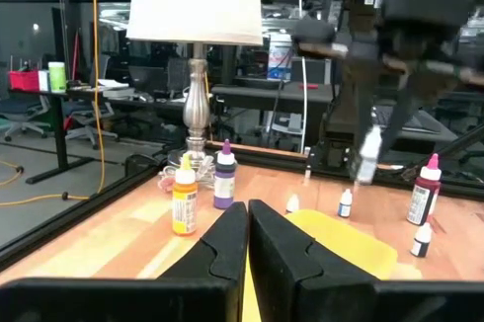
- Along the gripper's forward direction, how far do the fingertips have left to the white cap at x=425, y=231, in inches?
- Approximately 11.0 in.
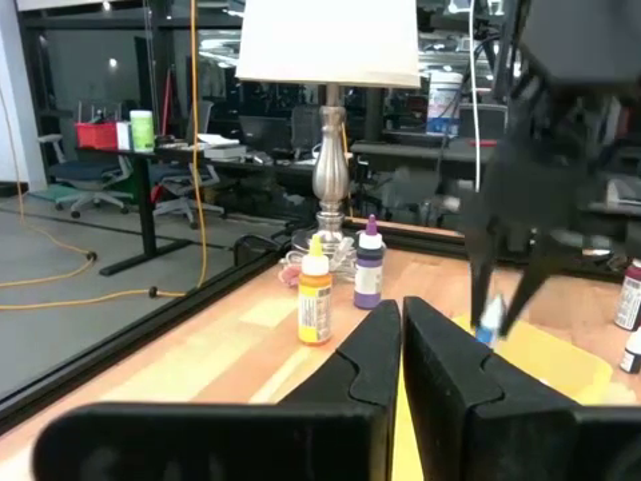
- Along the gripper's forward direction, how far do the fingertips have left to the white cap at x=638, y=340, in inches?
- Approximately 11.1 in.
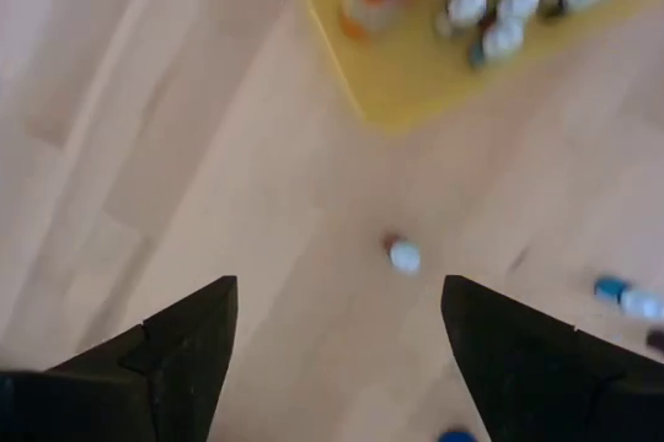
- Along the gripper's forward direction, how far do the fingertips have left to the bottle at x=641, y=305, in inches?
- Approximately 6.2 in.
